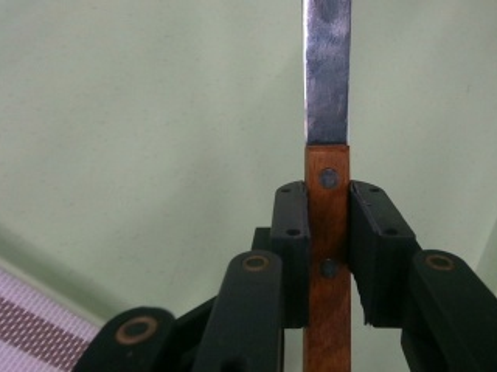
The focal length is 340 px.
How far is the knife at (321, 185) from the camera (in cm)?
9.7
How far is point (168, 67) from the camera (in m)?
0.16
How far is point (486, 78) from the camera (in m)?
0.21
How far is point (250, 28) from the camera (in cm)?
17.3
